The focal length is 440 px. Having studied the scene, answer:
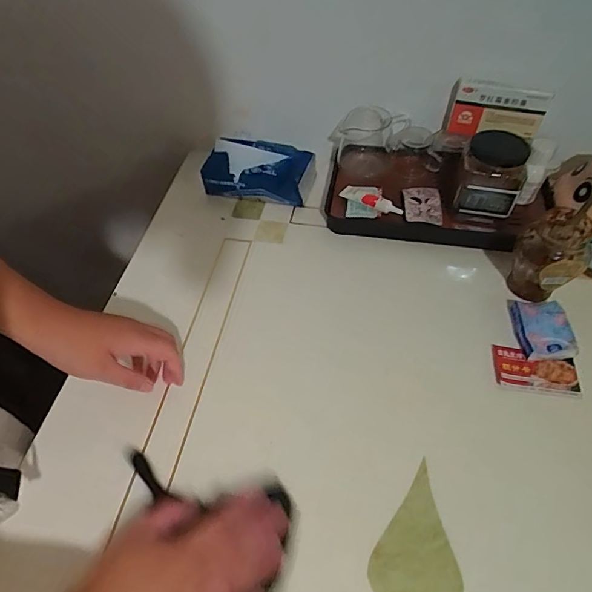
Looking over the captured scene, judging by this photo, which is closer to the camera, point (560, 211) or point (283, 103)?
point (560, 211)

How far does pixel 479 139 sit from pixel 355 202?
18.2cm

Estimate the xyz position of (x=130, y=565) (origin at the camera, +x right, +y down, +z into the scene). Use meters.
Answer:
(-0.133, 0.217, 0.350)

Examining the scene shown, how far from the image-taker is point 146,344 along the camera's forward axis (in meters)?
0.441

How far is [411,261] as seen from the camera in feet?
2.001

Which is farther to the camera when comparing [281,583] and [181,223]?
[181,223]

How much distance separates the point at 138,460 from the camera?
0.442 m

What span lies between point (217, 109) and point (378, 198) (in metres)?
0.310

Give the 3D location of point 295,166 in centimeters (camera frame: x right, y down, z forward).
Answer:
(-0.1, -18.7, 63.1)

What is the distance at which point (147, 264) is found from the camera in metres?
0.591

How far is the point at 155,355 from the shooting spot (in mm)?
448

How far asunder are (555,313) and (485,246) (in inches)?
5.28

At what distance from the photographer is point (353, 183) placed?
0.664 meters

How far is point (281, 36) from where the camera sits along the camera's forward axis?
1.586 feet

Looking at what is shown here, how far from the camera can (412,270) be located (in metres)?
0.600

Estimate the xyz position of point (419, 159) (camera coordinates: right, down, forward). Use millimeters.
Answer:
(189, -208, 665)

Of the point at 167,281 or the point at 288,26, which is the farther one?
the point at 167,281

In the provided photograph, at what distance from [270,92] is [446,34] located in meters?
0.261

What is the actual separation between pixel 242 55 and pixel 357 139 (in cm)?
21.6

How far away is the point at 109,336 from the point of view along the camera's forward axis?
0.416 metres

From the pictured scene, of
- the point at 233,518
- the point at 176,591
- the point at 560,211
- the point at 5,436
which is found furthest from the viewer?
the point at 560,211

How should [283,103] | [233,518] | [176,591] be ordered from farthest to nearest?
[283,103] → [233,518] → [176,591]

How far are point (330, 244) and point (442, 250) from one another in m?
0.158
